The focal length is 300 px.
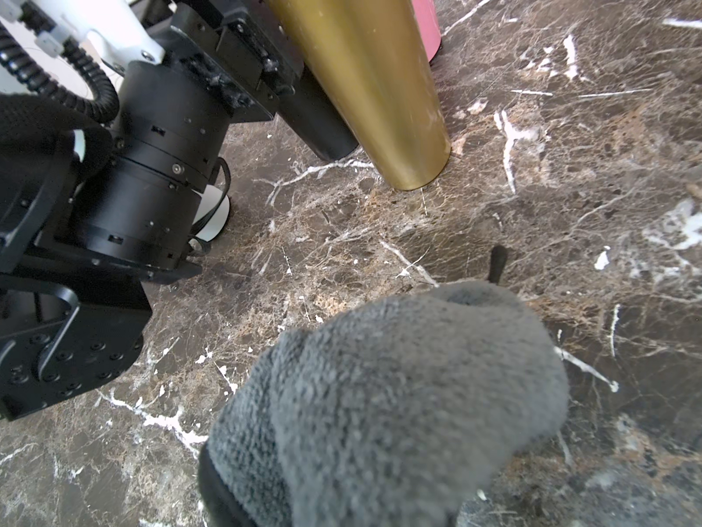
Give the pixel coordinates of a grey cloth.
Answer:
(397,387)

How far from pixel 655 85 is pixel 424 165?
154 mm

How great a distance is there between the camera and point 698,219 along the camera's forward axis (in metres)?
0.16

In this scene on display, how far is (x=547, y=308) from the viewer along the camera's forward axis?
17.9 centimetres

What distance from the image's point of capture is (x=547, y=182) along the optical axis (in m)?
0.20

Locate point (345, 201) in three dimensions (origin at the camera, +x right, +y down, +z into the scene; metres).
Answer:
(-0.004, -0.055, 0.280)

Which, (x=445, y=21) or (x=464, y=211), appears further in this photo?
(x=445, y=21)

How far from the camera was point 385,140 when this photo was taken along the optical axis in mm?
199

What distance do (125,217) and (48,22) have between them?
0.09m

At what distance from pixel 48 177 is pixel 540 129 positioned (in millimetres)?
285

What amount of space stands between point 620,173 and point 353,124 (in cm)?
17.4

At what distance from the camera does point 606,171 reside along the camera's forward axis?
184 millimetres

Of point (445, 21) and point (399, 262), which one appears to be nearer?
point (399, 262)

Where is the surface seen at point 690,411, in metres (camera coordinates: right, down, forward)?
(0.168, 0.068, 0.139)

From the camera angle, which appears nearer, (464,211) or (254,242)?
(464,211)

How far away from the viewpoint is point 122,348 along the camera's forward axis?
16.8cm

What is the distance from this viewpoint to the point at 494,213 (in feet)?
0.69

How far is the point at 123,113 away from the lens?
0.522 feet
